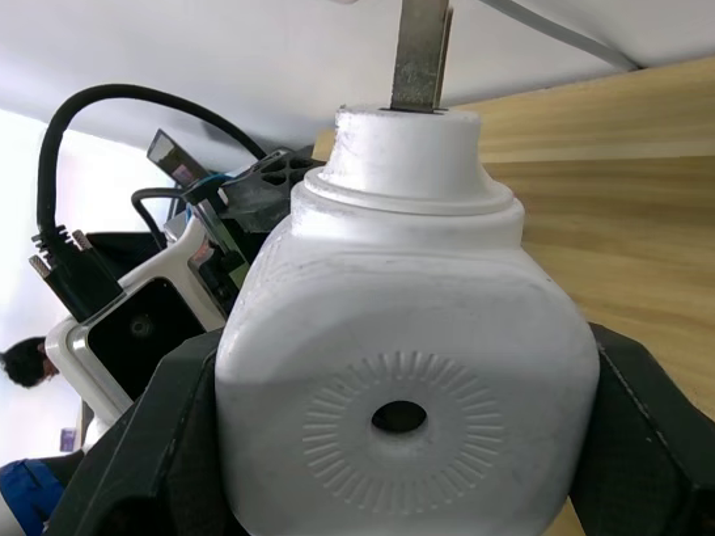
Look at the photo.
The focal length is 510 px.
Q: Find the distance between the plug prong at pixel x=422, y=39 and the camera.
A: approx. 7.7 cm
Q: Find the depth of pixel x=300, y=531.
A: approx. 8.1 cm
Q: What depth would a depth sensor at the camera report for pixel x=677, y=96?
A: approx. 31.5 cm
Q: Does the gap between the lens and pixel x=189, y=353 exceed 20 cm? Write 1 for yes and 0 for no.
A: 0
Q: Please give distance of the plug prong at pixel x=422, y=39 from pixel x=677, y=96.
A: approx. 31.0 cm
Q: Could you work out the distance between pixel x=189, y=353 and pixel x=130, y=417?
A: approx. 1.7 cm
